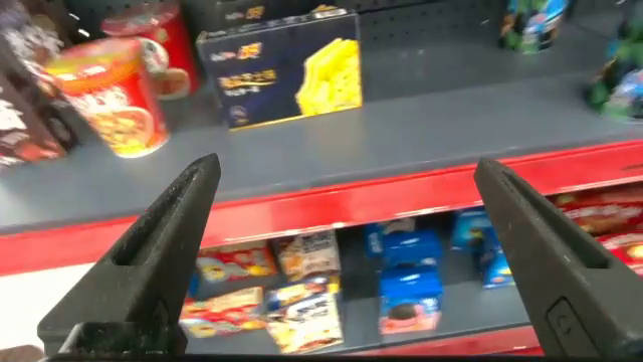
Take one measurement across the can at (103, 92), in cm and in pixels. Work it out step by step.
Real size ≈ 11.8 cm
Endpoints: (89, 43), (123, 156)
Apparent size = √((123 − 89)² + (156 − 43)²) = 118 px
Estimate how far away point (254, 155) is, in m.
0.326
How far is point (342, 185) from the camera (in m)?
0.285
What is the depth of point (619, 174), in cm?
30.3
